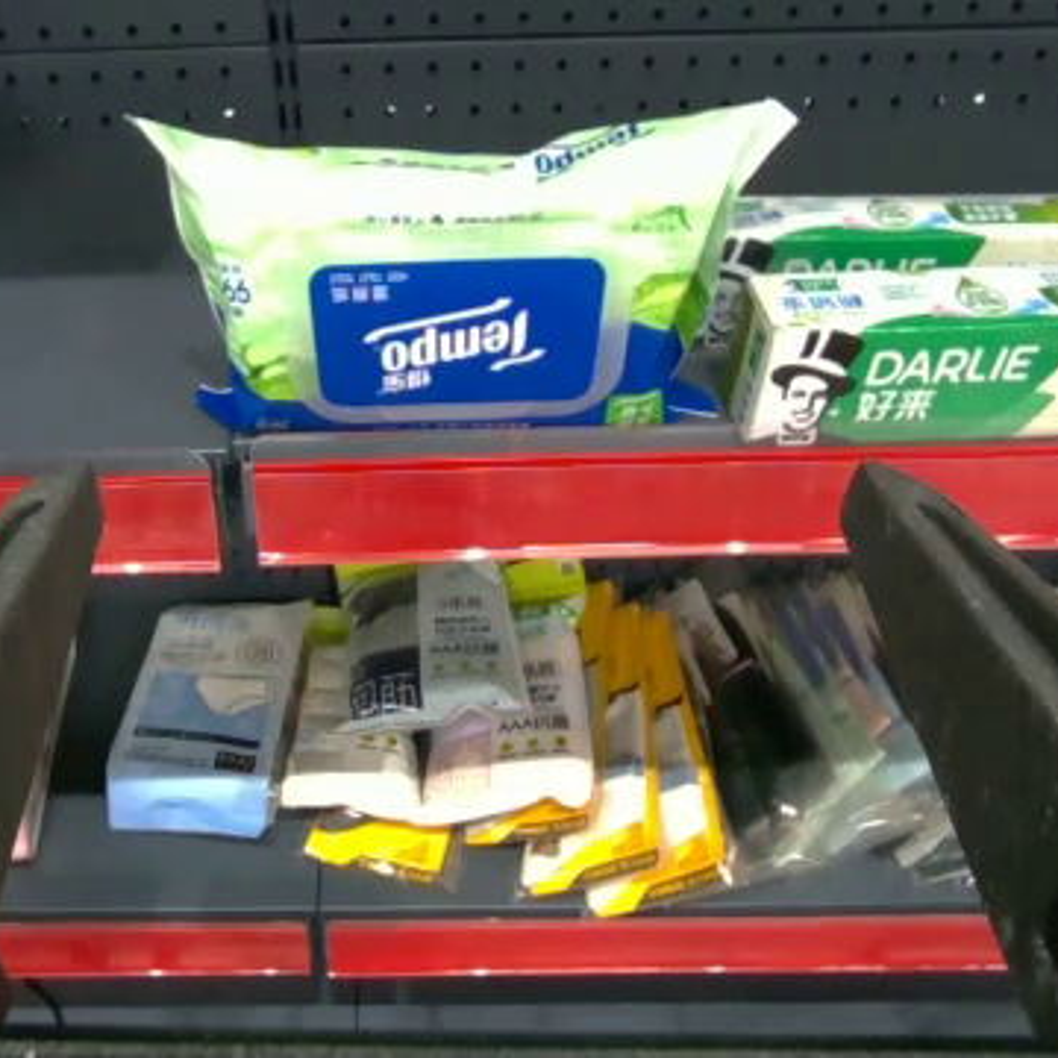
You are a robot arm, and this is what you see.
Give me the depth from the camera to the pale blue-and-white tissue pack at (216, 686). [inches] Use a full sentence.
From where the picture was taken, the pale blue-and-white tissue pack at (216, 686) is about 29.3 inches away.
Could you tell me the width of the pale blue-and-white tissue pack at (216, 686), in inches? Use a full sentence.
The pale blue-and-white tissue pack at (216, 686) has a width of 4.7 inches.
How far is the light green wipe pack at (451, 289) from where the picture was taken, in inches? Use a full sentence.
In camera coordinates, the light green wipe pack at (451, 289) has a depth of 12.3 inches.
